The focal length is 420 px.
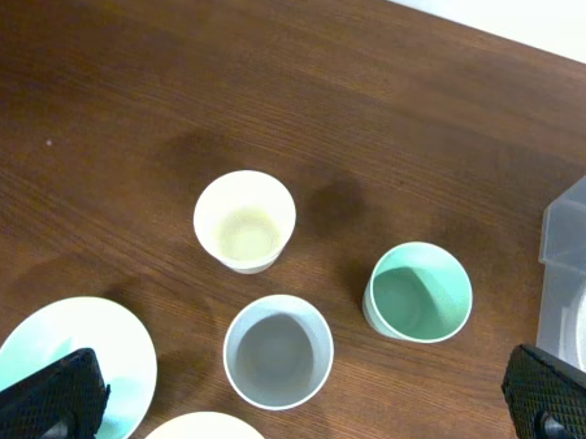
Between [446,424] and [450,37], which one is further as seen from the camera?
[450,37]

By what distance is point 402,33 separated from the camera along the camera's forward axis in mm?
509

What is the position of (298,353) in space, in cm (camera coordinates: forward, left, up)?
(37.3, -0.5, -11.9)

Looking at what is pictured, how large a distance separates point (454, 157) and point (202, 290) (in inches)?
11.69

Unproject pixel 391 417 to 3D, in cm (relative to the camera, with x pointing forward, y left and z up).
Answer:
(36.1, -8.6, -17.2)

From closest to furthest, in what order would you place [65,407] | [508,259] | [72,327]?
[65,407] < [72,327] < [508,259]

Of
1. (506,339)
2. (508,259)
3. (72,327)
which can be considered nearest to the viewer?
(72,327)

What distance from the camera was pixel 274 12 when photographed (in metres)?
0.511

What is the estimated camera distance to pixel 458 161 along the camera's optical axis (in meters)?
0.451

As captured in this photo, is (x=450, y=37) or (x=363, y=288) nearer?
(x=363, y=288)

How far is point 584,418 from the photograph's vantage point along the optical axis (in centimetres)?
6.8

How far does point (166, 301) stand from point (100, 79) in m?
0.259

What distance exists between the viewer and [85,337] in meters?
0.366

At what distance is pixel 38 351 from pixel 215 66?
1.085ft

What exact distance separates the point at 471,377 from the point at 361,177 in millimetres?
218

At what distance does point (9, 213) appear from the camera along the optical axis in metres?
0.409

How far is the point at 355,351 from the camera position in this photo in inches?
14.95

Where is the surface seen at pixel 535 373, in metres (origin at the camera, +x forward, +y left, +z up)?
(0.082, -0.049, -0.031)

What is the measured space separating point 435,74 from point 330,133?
0.153 m

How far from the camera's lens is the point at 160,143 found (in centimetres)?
44.2

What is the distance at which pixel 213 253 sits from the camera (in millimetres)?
318

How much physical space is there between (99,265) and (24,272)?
66 millimetres

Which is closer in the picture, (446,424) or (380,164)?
(446,424)
